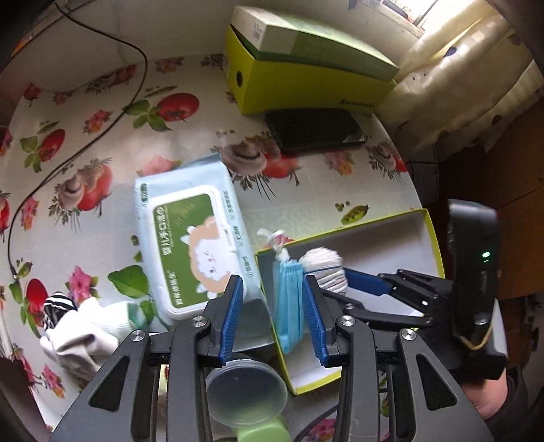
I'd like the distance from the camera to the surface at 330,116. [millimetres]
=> 299mm
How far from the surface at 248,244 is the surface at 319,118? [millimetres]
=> 245mm
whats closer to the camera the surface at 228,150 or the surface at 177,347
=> the surface at 177,347
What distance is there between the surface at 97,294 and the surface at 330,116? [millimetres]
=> 414mm
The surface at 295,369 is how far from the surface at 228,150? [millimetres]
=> 275mm
